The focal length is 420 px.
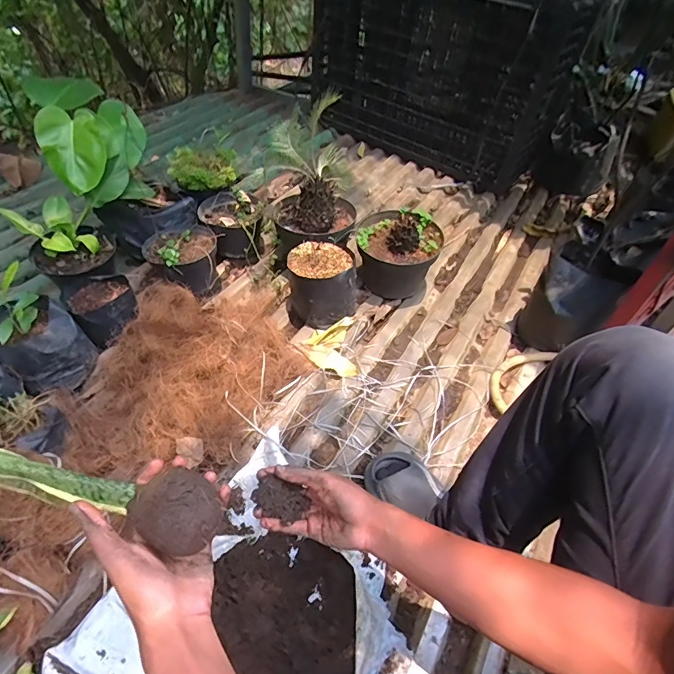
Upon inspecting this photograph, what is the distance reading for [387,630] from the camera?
60.9cm

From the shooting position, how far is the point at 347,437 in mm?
826

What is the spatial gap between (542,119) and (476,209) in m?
0.401

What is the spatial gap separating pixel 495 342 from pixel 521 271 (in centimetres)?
32.7

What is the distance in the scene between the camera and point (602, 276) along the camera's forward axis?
2.775 ft

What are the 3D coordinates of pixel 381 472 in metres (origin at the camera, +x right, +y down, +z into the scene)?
(0.079, 0.239, 0.732)

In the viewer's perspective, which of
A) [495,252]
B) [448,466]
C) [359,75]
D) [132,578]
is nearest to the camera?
[132,578]

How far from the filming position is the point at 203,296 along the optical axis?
1.006m

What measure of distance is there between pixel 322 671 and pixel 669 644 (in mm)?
412

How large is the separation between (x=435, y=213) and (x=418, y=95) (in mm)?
508

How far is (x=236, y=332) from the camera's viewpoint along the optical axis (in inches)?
33.50

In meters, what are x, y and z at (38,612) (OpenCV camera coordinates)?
(-0.397, 0.367, 0.555)

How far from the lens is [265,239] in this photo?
1.231m

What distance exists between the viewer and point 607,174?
4.965 feet

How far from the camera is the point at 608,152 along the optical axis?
1.430m

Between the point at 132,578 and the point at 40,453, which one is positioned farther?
the point at 40,453

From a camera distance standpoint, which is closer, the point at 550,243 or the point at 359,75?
the point at 550,243

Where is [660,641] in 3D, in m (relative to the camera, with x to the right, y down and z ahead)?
(0.237, 0.223, 0.305)

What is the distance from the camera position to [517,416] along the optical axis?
0.500 m

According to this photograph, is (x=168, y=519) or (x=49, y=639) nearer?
(x=168, y=519)

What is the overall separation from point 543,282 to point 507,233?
1.559 feet

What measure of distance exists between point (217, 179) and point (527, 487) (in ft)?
3.534

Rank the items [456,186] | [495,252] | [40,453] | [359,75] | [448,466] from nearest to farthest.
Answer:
[40,453] < [448,466] < [495,252] < [456,186] < [359,75]
